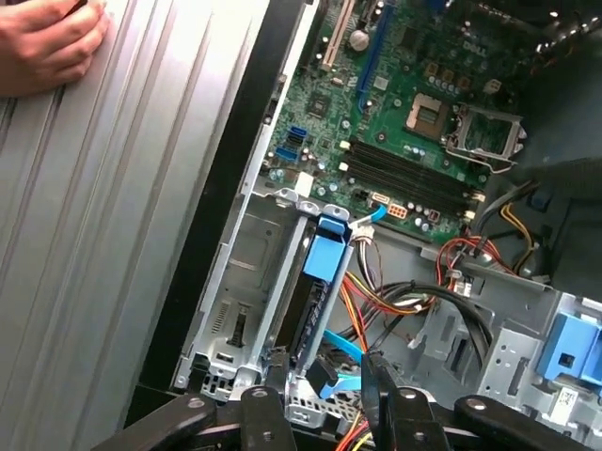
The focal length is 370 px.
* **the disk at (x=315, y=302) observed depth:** 0.250 m
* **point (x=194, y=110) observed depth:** 0.381 m
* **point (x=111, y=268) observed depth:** 0.384 m
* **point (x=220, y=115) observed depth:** 0.383 m
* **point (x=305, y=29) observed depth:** 0.223 m
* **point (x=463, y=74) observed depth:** 0.386 m
